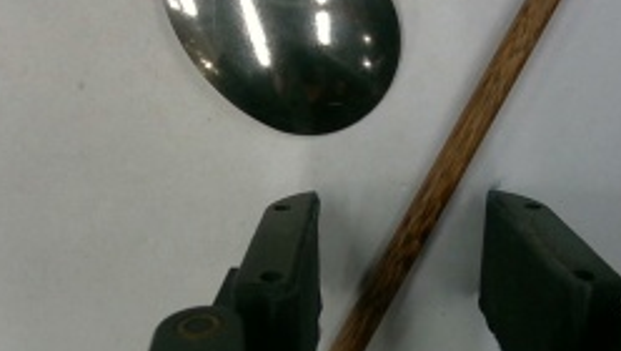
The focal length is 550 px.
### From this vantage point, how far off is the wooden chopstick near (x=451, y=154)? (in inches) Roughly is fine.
4 in

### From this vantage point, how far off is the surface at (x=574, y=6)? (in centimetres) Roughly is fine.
10 cm

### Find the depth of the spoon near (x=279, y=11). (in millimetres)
106 mm

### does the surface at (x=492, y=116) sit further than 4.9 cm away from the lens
Yes

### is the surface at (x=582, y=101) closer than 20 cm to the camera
Yes

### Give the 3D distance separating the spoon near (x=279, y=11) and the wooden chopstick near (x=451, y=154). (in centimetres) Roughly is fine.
4 cm

